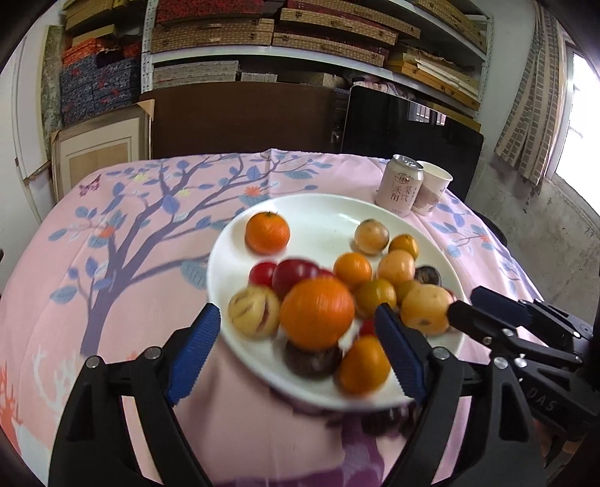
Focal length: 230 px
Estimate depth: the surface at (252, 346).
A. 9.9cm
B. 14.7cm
B.
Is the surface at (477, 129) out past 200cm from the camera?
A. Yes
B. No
B.
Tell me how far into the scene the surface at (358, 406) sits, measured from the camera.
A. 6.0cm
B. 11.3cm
B.
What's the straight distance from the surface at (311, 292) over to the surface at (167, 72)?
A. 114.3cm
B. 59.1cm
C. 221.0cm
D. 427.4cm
A.
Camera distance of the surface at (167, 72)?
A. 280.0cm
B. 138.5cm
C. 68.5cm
C.
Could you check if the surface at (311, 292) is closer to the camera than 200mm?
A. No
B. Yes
B.
